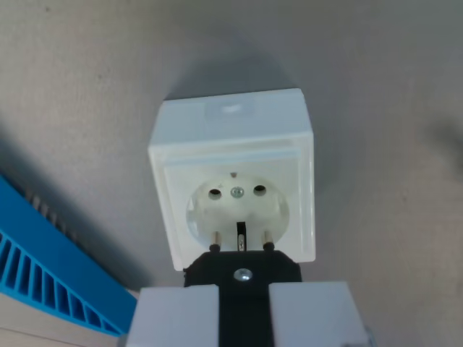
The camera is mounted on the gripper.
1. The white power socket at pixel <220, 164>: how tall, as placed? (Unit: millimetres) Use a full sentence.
As it sits, the white power socket at pixel <220, 164> is 51 millimeters tall.
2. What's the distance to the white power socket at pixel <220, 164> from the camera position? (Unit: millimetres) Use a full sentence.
From the viewpoint of this photo, the white power socket at pixel <220, 164> is 157 millimeters away.
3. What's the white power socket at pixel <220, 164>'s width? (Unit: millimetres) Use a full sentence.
Side to side, the width of the white power socket at pixel <220, 164> is about 58 millimeters.
